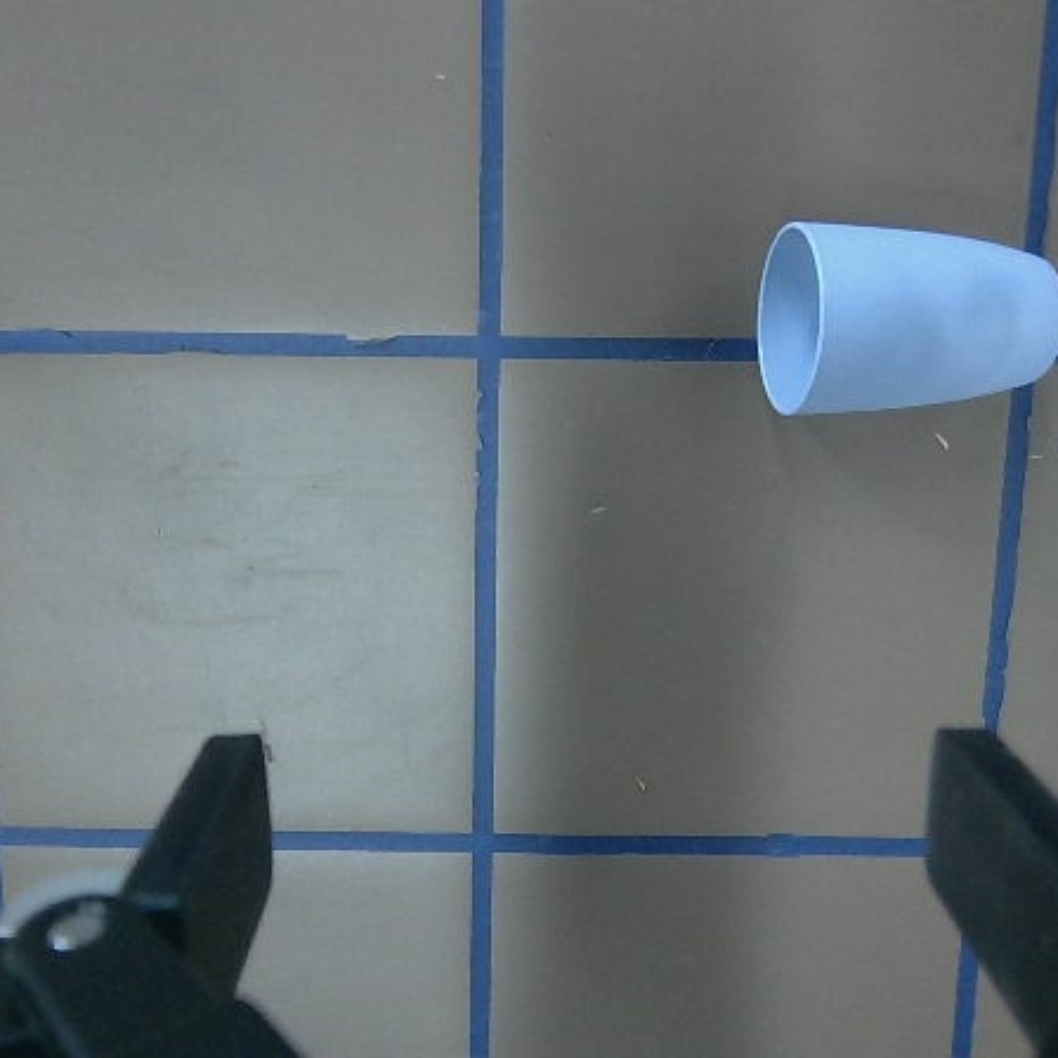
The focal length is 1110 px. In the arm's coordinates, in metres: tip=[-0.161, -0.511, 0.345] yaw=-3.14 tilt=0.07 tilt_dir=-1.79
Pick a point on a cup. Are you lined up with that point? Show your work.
Cup: at (879, 315)
Going straight down, the gripper lands at: (550, 466)
Offset right in the picture ≈ 0.122 m
Offset up in the picture ≈ 0.065 m
Picture right, in the arm's axes = (cos(yaw), sin(yaw)) = (cos(-3.14), sin(-3.14)) = (-1.000, -0.002)
Picture up, in the arm's axes = (-sin(yaw), cos(yaw)) = (0.002, -1.000)
Move = offset right × picture right + offset up × picture up = 0.122 × (-1.000, -0.002) + 0.065 × (0.002, -1.000) = (-0.122, -0.065) m
Target = tip + move = (-0.161, -0.511) + (-0.122, -0.065) = (-0.283, -0.576) m
Distance to move = √((-0.122)² + (-0.065)²) = 0.138 m
Lined up (within 0.02 m)? 0.138 ≥ 0.02, so no
